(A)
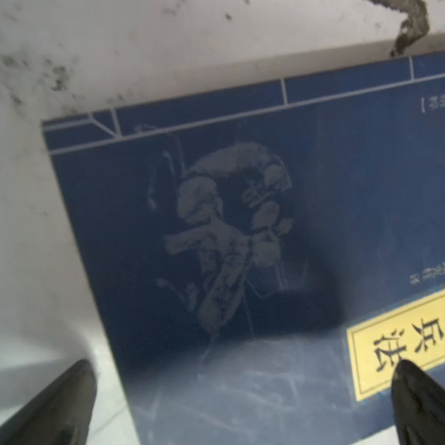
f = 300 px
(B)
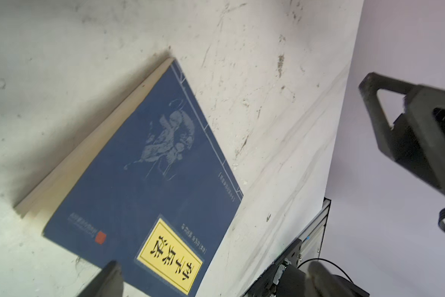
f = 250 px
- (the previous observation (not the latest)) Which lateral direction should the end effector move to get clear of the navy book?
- left
